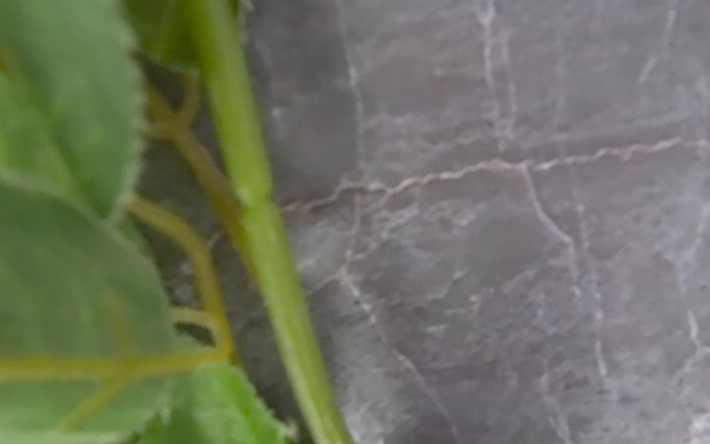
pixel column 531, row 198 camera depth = 2.9 in
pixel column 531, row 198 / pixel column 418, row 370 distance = 1.2 in
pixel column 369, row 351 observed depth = 3.3 in
